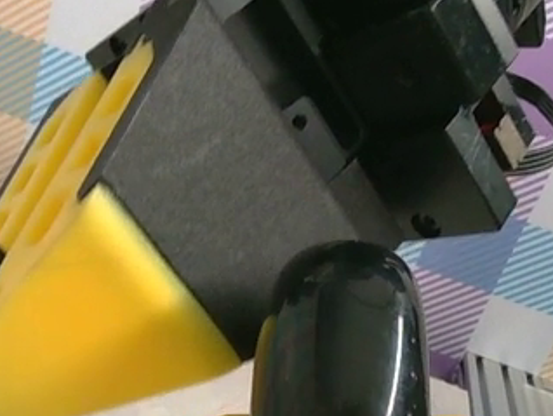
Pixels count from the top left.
how far away is the surface at [277, 248] from the camera in this shot
(in mm) Roughly is fine. Leave out the unit. 108
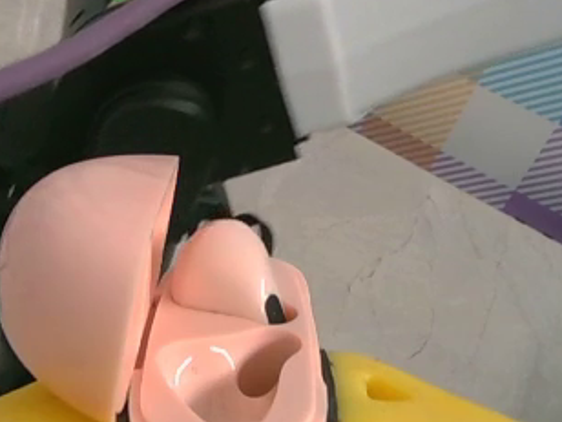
how far away is the surface at [141, 395] from the camera in this shot
(in mm) Roughly is fine. Leave out the unit. 77
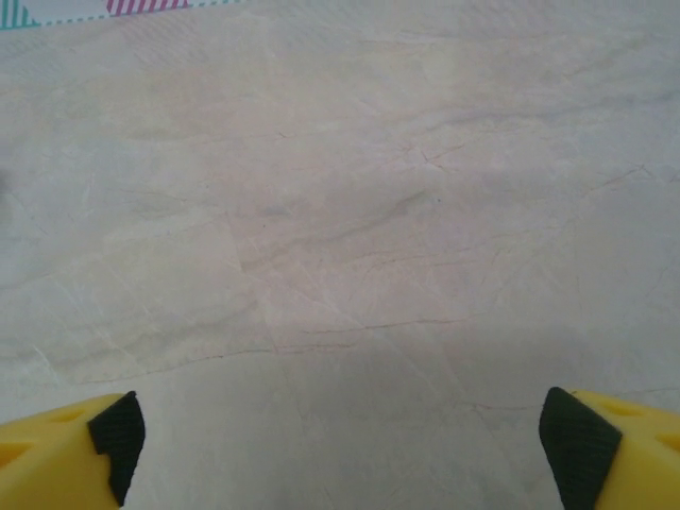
how far away is the surface at [255, 73] from the camera in this shot
(in mm) Roughly is fine. Leave out the unit. 295
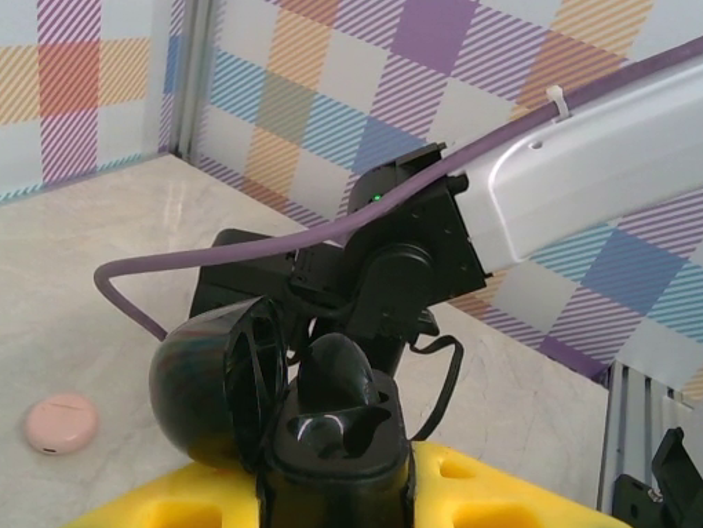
how far away is the surface at [281, 452] from the camera in this shot
(in mm) Roughly is fine. Leave out the unit. 71
